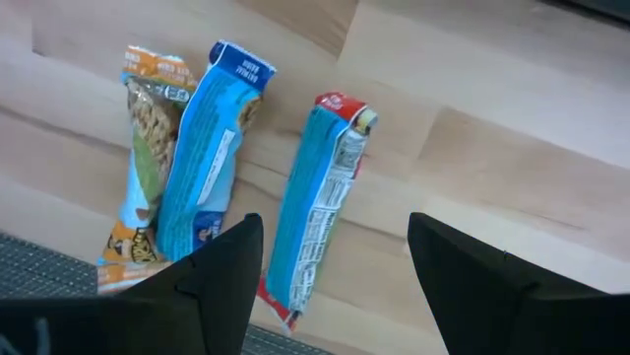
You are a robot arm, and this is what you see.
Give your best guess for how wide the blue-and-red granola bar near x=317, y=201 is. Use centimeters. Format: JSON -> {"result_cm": 2.9}
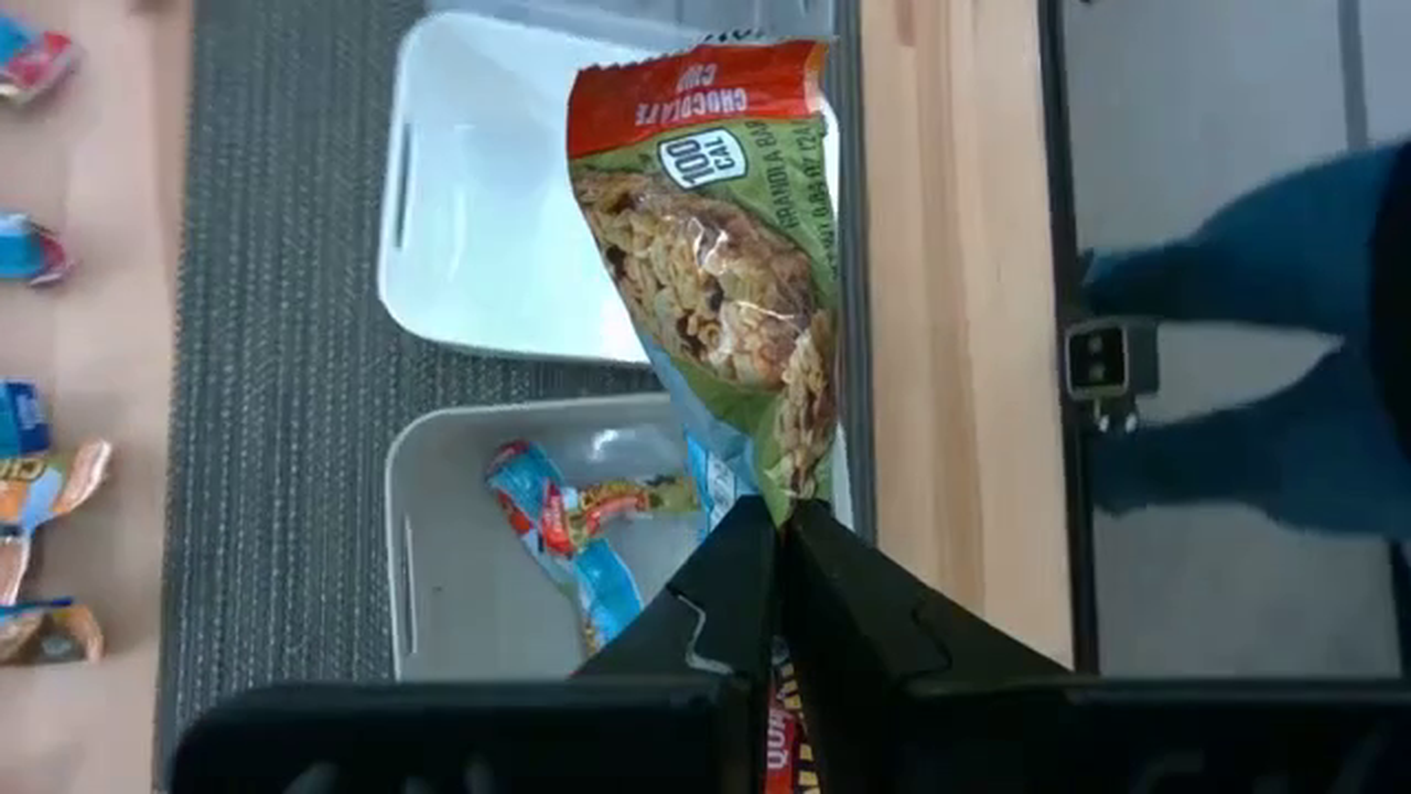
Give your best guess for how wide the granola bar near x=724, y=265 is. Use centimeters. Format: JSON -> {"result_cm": 3.0}
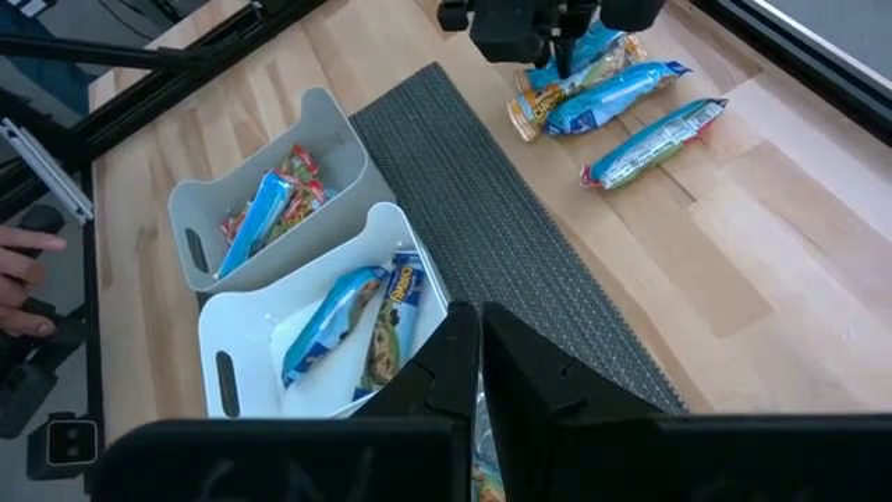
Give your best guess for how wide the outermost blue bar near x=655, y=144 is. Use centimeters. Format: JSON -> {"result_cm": 3.0}
